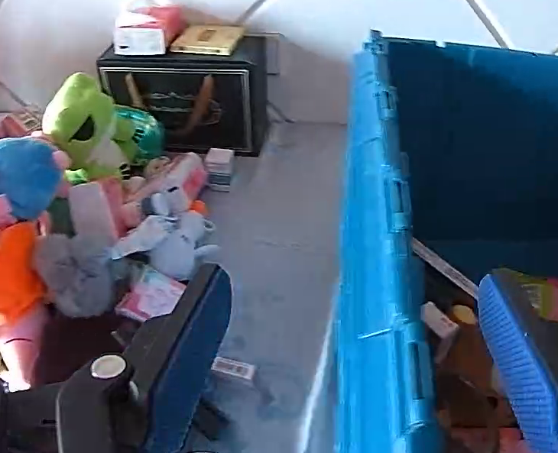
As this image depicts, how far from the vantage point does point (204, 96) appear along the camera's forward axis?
0.72 m

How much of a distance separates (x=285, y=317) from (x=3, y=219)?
0.34 meters

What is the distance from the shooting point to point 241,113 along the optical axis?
2.437ft

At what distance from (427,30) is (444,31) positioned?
2.9 cm

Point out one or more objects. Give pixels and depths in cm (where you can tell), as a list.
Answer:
- deep blue plastic crate (383, 324)
- grey table (276, 247): 64.0 cm

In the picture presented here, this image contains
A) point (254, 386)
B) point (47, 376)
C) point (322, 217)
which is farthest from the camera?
point (322, 217)

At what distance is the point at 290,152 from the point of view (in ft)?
2.60

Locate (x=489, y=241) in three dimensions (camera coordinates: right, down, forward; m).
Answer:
(0.292, 0.027, 0.611)

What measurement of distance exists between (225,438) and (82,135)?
423 millimetres

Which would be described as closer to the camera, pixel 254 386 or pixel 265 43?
pixel 254 386

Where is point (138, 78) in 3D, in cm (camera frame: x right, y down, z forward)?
(-23.4, -23.0, 70.9)

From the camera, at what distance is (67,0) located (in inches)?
29.24

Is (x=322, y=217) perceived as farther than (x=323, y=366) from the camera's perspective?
Yes

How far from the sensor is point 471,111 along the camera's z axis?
0.49 m

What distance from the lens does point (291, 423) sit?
460 mm

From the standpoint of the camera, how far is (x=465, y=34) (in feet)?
2.26

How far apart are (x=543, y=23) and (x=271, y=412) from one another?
725 mm

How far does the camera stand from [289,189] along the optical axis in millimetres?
727
